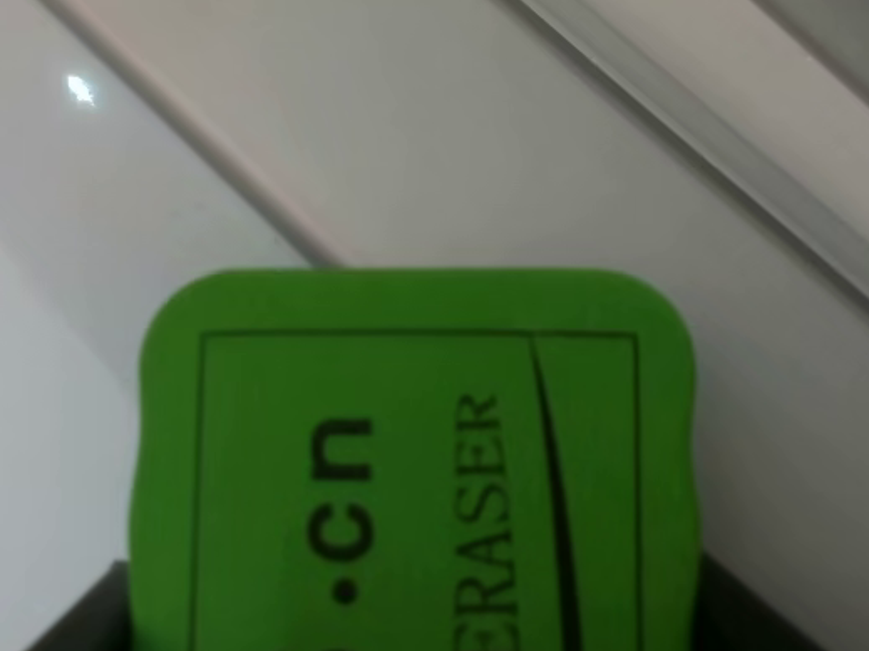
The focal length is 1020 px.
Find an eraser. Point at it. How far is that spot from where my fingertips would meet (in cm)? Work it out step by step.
Where the fingertips would meet: pixel (406, 610), depth ≈ 12.0 cm
Eraser: pixel (416, 524), depth ≈ 9.6 cm
Forward = object depth - fingertip depth = 9.6 - 12.0 = -2.4 cm
Right of the fingertips ≈ 0.0 cm
Down from the fingertips ≈ -1.4 cm
Straight-line distance = √(forward² + right² + down²) = √((-2.4)² + 0.0² + (-1.4)²) = 2.8 cm
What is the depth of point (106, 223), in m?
0.13
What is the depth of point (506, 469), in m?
0.10
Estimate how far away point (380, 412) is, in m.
0.10
